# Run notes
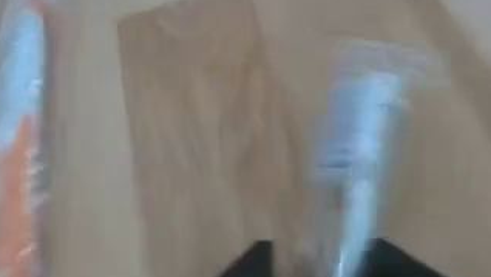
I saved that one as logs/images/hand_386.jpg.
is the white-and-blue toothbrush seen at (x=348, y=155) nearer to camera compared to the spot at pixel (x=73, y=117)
yes
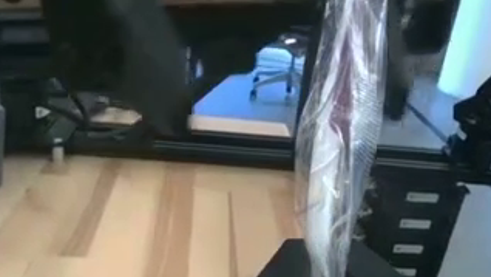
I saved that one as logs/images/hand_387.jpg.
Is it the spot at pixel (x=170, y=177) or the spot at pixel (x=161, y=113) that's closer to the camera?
the spot at pixel (x=161, y=113)
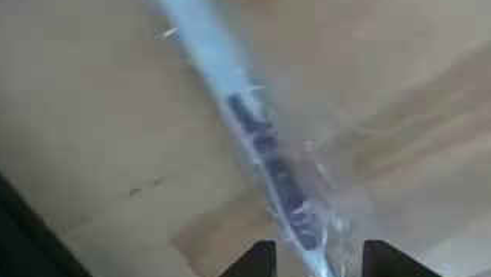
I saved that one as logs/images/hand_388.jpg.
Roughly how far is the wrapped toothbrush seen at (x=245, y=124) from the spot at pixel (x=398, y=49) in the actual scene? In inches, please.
1.9 in
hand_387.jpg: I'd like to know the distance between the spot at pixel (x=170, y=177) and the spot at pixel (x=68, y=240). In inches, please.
6.6 in
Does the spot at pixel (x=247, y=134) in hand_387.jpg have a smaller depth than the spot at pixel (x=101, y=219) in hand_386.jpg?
no
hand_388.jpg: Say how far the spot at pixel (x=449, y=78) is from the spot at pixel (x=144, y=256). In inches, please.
4.5 in
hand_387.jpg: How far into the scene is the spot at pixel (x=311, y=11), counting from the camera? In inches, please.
7.5 in
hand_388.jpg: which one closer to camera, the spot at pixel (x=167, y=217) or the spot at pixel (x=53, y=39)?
the spot at pixel (x=53, y=39)
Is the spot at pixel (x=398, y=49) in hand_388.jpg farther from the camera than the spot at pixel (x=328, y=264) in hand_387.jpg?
yes
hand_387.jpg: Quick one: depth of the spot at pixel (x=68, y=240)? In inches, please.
18.4 in
